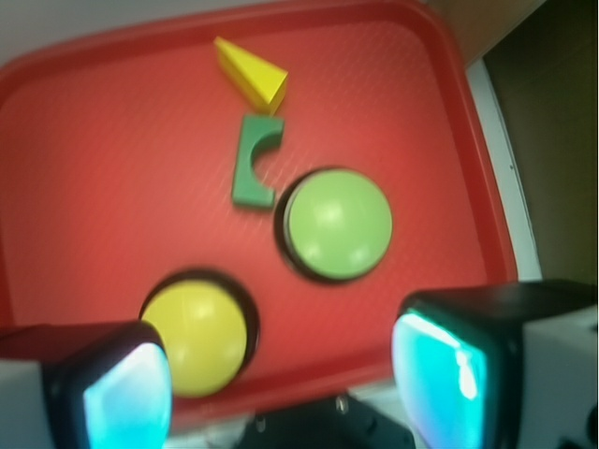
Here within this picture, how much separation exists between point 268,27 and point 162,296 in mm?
227

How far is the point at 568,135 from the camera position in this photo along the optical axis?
0.212 m

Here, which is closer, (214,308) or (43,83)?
(214,308)

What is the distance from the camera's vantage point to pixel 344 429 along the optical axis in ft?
0.684

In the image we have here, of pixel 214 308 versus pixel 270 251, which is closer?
pixel 214 308

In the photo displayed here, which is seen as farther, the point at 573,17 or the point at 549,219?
the point at 549,219

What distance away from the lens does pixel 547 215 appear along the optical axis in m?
0.246

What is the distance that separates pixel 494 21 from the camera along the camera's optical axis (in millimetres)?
206

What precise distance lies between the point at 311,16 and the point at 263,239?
7.50 inches

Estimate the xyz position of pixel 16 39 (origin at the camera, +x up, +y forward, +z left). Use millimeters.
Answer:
(168, 238, 237)

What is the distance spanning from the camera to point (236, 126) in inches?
9.61

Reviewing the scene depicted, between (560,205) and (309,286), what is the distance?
214 millimetres

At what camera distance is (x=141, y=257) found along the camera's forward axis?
23.0 cm

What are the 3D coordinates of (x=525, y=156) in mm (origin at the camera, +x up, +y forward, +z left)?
(63, 255, -211)

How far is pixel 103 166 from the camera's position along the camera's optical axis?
0.769 feet

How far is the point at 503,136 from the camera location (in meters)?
0.267

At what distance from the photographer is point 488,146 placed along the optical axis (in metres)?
0.265

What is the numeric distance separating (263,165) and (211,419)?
0.622 feet

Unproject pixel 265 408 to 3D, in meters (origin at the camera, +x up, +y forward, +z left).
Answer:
(-0.127, 0.214, 0.014)

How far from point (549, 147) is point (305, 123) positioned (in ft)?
0.652
